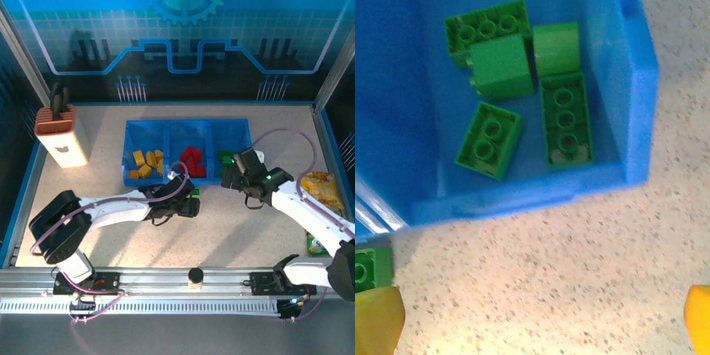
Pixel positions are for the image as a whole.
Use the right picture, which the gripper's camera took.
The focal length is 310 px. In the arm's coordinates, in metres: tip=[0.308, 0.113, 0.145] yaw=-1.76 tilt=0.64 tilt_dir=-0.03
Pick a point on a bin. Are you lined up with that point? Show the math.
Bin: at (639, 115)
Spot straight below the gripper: (564, 267)
Gap right in the picture ≈ 0.040 m
Gap up in the picture ≈ 0.073 m
Picture right, in the arm's axes = (cos(yaw), sin(yaw)) = (cos(-1.76), sin(-1.76)) = (-0.188, -0.982)
Picture up, in the arm's axes = (-sin(yaw), cos(yaw)) = (0.982, -0.188)
Move = gap right × picture right + gap up × picture up = 0.040 × (-0.188, -0.982) + 0.073 × (0.982, -0.188) = (0.064, -0.053) m
Target = tip + move = (0.308, 0.113) + (0.064, -0.053) = (0.372, 0.060) m
Length of the move = √(0.064² + (-0.053)²) = 0.083 m
Lined up (within 0.02 m)? 0.083 ≥ 0.02, so no
